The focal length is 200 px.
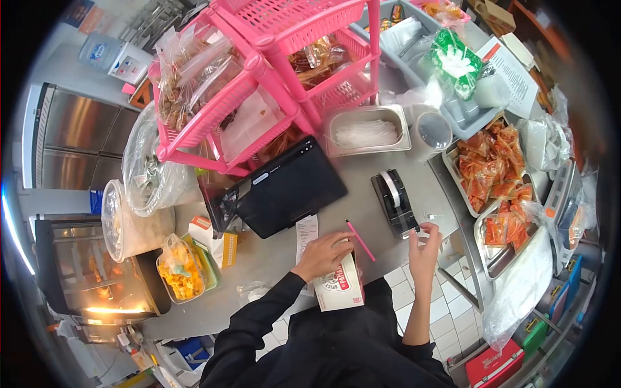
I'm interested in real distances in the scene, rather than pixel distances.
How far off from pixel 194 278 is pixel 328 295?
46.9 cm

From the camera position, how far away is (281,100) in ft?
0.89

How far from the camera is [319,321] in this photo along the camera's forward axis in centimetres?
44.2

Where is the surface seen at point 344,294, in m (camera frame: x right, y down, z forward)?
(0.088, 0.222, 0.428)

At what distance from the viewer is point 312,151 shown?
397mm

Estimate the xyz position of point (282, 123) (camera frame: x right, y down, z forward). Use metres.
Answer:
(-0.043, -0.135, 0.331)

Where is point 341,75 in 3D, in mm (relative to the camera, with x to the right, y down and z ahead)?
(64, -231, 313)

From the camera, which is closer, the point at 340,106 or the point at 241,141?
the point at 241,141

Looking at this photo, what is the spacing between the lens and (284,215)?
49.6cm

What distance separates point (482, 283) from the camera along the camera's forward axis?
0.38m

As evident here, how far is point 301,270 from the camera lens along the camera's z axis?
0.42 metres

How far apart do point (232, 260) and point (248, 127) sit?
351 mm

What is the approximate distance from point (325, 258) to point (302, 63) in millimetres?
417

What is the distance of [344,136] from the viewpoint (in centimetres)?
43.2

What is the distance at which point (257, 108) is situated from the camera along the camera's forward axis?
1.267 feet

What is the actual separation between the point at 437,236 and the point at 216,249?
599 mm

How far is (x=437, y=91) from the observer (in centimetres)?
32.8

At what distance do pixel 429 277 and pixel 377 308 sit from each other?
0.22 meters

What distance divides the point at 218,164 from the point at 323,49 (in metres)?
0.32
